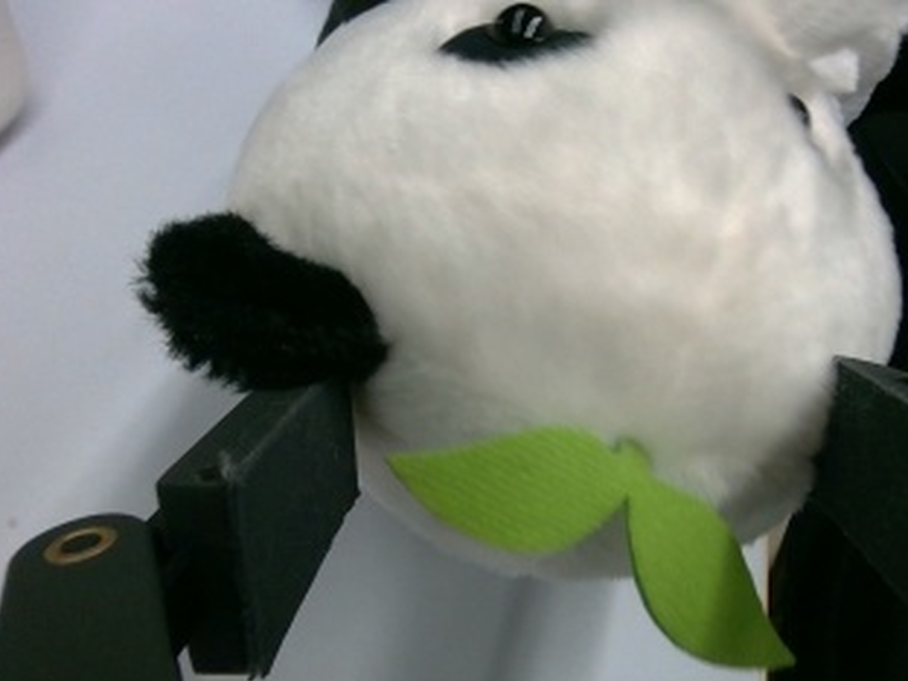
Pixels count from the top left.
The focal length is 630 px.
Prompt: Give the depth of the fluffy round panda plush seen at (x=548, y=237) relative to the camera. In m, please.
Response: 0.098m

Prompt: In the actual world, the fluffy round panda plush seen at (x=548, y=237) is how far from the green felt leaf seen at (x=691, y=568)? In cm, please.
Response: 5.2cm

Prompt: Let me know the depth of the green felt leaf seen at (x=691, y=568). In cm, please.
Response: 8.2cm

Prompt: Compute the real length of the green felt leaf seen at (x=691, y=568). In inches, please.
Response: 1.0in

